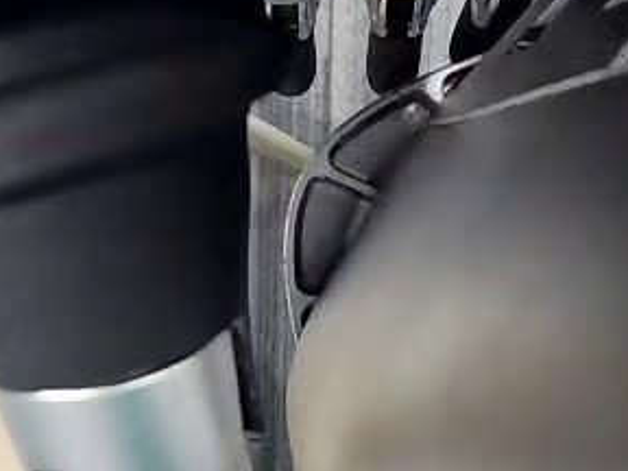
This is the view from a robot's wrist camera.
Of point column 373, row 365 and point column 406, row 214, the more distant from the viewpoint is point column 373, row 365.
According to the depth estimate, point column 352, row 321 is 11.0 cm from the camera.
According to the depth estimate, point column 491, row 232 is 9.3 cm from the camera.
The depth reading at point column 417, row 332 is 13.3 cm.
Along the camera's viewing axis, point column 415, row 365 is 13.1 cm out.
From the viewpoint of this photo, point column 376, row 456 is 13.2 cm away.
